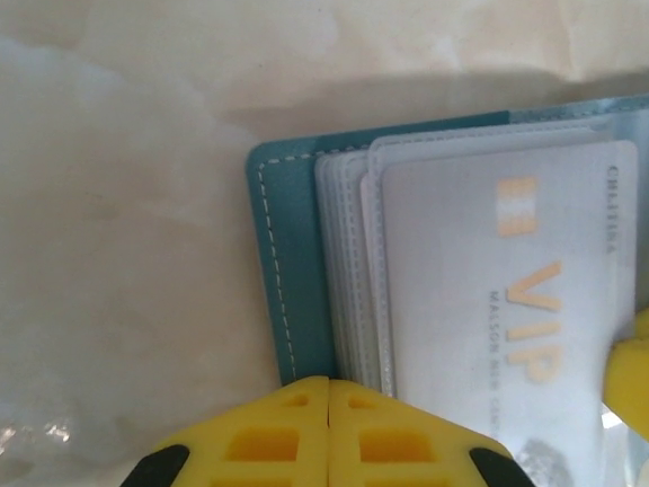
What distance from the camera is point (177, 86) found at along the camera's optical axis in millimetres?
81

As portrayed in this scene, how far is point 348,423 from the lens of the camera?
0.07 meters

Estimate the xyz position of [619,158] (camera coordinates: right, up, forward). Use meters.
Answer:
(0.061, 0.018, 0.090)

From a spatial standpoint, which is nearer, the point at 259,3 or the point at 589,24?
the point at 259,3

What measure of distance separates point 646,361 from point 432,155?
62 mm

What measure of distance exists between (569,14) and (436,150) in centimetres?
5.5

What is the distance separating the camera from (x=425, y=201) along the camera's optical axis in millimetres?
83

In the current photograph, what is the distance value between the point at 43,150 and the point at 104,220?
0.051 feet

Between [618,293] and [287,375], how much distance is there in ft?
0.24

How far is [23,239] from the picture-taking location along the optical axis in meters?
0.08

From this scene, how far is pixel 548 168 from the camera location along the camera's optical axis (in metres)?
0.09

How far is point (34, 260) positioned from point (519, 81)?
4.25 inches

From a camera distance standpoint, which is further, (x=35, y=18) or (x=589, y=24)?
(x=589, y=24)

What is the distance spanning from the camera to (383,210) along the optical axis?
8.2 cm

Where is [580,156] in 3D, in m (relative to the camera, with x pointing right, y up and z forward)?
(0.052, 0.018, 0.089)

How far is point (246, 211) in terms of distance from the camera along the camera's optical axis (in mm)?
89

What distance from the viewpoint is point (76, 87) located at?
7.7 cm

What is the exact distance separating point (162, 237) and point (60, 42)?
3.8 cm

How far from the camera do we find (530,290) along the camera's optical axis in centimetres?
9.1

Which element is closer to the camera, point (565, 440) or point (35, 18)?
point (35, 18)

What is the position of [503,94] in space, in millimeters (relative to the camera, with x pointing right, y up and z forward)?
(41, 34, 101)
